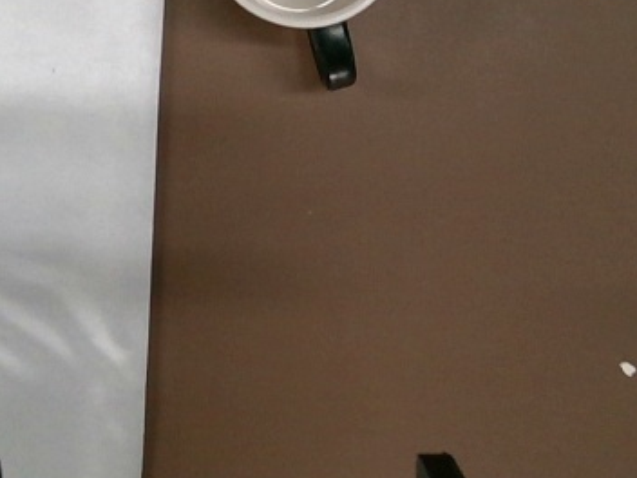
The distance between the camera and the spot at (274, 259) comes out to 42.6 cm.
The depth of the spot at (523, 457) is 46.9 cm.
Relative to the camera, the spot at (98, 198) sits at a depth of 40.9 cm.
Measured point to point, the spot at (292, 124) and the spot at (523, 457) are 26.2 cm apart.
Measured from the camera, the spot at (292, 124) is 40.6 cm away.
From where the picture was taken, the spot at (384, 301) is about 43.6 cm away.
